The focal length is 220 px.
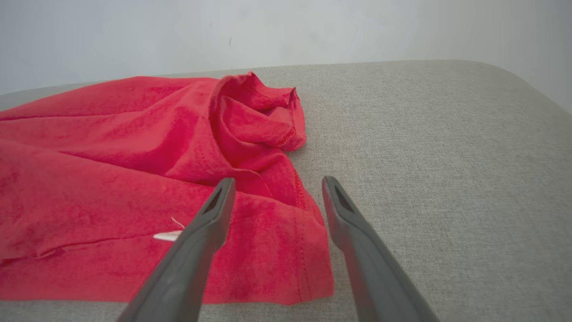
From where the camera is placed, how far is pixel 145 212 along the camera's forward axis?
0.151m

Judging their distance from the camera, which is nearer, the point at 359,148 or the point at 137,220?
the point at 137,220

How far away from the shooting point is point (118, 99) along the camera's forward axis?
0.214m

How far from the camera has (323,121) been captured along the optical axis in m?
0.222

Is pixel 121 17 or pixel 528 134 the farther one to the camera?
pixel 121 17

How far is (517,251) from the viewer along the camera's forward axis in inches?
5.10

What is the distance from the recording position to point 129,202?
150 millimetres

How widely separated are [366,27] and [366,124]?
0.349 m

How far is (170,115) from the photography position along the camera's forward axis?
0.179 m

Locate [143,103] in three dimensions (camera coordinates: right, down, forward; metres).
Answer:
(-0.144, -0.076, 0.216)

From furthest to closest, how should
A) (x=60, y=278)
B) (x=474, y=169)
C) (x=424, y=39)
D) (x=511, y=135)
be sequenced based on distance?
(x=424, y=39), (x=511, y=135), (x=474, y=169), (x=60, y=278)

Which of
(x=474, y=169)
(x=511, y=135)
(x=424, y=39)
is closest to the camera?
(x=474, y=169)

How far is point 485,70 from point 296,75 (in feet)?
0.887

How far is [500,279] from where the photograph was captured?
121 mm

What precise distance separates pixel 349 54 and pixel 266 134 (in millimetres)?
408

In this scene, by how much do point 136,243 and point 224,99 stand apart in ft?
0.414

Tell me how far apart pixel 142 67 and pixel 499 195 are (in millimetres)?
696

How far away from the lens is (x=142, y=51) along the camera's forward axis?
50.2cm

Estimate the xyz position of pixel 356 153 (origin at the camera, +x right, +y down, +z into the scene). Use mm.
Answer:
(59, -22, 189)

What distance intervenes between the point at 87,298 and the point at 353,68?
14.99 inches

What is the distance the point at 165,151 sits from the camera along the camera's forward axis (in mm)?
171

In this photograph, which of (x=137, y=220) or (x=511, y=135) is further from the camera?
(x=511, y=135)

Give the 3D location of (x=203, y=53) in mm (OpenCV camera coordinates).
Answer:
(-195, -289, 499)
